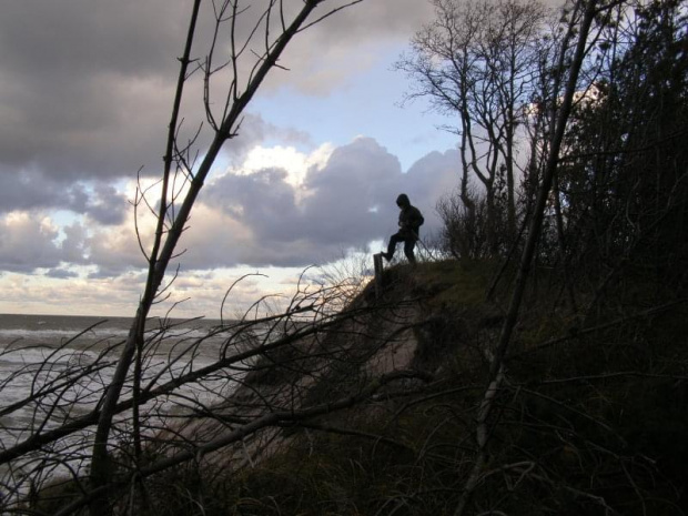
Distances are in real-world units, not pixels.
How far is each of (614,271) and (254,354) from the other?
13.4ft

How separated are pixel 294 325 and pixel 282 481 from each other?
1181 mm

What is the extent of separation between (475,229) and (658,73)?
745 centimetres

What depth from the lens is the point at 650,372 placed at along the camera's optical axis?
469 centimetres

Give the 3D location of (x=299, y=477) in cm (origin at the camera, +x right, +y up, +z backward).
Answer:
(-30, -145, -392)

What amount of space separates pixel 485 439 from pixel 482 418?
0.86 feet

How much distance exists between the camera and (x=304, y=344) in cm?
400

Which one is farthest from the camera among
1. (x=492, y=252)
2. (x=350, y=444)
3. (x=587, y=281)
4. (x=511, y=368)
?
(x=492, y=252)

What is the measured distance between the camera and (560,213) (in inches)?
277

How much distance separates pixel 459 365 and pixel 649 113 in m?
3.67

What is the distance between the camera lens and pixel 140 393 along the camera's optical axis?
10.4 ft

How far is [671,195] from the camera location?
6199 mm

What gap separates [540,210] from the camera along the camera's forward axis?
145 inches

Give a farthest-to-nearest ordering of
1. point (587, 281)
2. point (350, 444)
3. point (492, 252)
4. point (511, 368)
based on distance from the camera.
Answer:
point (492, 252), point (587, 281), point (511, 368), point (350, 444)

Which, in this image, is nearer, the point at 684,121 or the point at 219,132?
the point at 219,132

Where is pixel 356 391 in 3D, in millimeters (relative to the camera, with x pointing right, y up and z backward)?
(100, -1040, -4645)

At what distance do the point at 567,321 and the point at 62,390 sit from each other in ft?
16.3

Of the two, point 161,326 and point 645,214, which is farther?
point 645,214

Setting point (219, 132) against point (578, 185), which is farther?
point (578, 185)

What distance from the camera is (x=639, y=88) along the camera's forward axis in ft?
22.0

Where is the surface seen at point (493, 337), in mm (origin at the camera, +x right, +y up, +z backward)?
(1690, -904, -6734)

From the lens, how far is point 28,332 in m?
51.9

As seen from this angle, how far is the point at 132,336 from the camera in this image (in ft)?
9.38
